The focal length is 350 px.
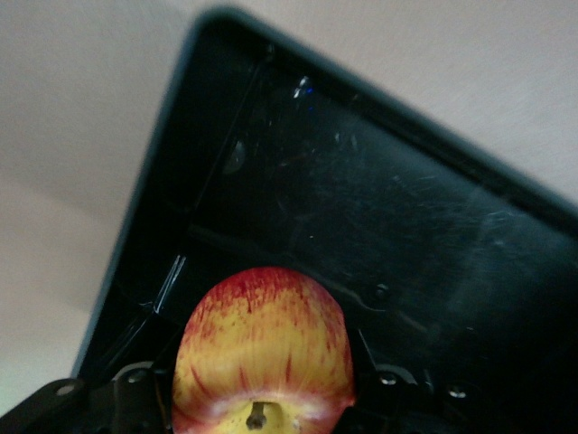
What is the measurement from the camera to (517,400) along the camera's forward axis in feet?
0.940

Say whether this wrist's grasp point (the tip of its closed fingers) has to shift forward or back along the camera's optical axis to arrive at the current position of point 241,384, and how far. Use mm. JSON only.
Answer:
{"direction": "back", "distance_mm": 59}

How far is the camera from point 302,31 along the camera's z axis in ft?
0.665

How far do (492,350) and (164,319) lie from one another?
10.39 inches

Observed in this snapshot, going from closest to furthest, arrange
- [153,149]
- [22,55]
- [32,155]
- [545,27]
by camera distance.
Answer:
[153,149], [545,27], [22,55], [32,155]

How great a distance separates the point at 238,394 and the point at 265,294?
34mm

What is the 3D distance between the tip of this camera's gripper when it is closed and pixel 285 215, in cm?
10.6

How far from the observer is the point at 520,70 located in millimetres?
200

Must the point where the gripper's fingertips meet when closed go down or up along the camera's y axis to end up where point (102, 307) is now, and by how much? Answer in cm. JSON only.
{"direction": "up", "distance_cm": 2.0}

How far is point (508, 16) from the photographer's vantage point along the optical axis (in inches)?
7.52

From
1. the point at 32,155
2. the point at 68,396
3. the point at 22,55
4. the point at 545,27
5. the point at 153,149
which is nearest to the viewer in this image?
the point at 68,396

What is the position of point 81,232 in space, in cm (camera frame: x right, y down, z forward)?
(-16.3, 0.9, 27.0)

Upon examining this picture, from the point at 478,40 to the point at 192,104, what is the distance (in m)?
0.164

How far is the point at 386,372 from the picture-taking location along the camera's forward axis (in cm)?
11.5

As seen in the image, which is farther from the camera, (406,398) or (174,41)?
(174,41)

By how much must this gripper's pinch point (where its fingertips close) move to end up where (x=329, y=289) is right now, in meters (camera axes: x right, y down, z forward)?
(0.039, -0.010, 0.101)

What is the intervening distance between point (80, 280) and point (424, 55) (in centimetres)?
30.3

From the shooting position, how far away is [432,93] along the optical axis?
209 mm

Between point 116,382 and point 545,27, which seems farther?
point 545,27

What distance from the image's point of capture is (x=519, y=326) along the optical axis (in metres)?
0.263

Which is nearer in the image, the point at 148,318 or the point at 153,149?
the point at 153,149

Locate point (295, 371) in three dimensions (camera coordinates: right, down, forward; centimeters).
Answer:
(0.1, 4.6, 10.7)

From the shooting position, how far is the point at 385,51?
20.3cm

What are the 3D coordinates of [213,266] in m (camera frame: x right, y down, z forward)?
(-0.060, 0.035, 0.268)

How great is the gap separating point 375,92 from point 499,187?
0.102m

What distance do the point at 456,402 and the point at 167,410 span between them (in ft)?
0.297

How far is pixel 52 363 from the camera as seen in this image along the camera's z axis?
0.327 m
